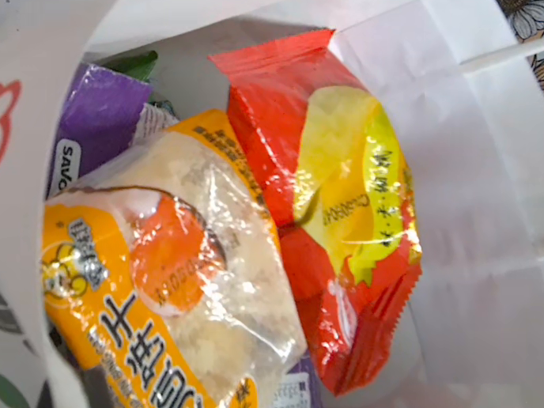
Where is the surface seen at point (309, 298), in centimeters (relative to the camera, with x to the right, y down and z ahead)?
(0.8, 2.4, 16.9)

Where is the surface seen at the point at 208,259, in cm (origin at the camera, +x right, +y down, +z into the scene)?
(-1.6, 1.3, 14.0)

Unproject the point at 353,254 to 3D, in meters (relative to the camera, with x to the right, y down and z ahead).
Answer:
(0.021, 0.013, 0.180)

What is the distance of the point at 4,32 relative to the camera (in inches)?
13.43

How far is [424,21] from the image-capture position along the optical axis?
8.18 inches

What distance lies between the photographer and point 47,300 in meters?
0.108

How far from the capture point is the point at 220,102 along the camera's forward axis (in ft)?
0.538

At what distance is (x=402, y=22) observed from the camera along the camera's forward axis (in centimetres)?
21.0

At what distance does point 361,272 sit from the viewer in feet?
0.605

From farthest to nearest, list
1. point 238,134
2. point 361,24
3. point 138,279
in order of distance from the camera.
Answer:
point 361,24 → point 238,134 → point 138,279

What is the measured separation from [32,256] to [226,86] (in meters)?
0.091

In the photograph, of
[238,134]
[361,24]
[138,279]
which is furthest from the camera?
[361,24]

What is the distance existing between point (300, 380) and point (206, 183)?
0.085m

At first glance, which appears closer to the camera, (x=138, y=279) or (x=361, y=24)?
(x=138, y=279)

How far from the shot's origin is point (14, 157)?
0.089m

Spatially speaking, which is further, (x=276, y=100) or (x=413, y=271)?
(x=413, y=271)

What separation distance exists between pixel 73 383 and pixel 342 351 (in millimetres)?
101

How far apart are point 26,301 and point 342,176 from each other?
0.109 meters

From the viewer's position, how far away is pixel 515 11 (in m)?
0.929

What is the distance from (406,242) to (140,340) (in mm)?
106

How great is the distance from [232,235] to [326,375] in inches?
2.16

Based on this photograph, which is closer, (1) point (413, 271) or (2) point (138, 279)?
(2) point (138, 279)

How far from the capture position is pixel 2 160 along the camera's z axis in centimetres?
9.0
